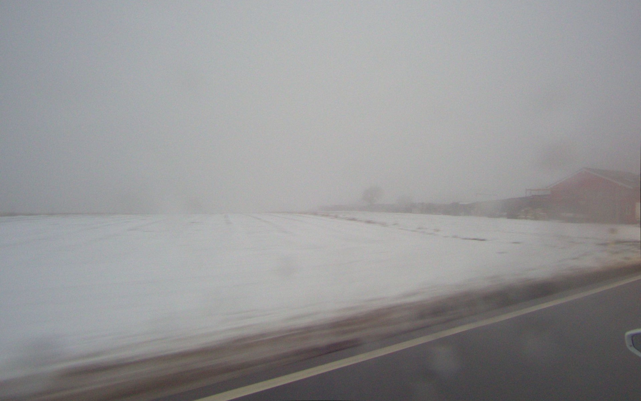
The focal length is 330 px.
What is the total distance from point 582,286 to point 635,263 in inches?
159

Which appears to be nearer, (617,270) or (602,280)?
(602,280)

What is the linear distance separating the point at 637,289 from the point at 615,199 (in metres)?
47.9

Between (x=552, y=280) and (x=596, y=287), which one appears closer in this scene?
(x=596, y=287)

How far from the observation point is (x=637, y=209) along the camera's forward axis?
3588cm

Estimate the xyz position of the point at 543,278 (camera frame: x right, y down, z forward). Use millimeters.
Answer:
(4430, 1454, 6618)

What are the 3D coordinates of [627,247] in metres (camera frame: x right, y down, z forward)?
(10.31, 1.46, 11.14)

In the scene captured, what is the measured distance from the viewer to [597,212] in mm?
43837

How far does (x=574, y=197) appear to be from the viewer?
4676cm

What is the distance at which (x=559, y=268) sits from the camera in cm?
732

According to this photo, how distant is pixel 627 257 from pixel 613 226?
3.72ft

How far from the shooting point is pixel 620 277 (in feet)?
22.5

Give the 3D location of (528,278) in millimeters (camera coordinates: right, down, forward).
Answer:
(4012, 1417, 6423)

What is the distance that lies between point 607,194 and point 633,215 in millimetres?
7561

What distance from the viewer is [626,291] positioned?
5826mm

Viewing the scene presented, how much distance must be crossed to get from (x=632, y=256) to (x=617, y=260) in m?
1.48

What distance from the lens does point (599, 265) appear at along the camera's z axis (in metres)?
8.06

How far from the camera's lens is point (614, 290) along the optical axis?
578 cm

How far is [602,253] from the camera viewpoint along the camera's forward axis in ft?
30.9

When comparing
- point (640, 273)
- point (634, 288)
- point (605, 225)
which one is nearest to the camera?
point (634, 288)

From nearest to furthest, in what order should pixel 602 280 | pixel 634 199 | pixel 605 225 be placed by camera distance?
pixel 602 280
pixel 605 225
pixel 634 199

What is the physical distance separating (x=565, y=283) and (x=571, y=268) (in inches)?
54.5

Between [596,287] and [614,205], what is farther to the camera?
[614,205]
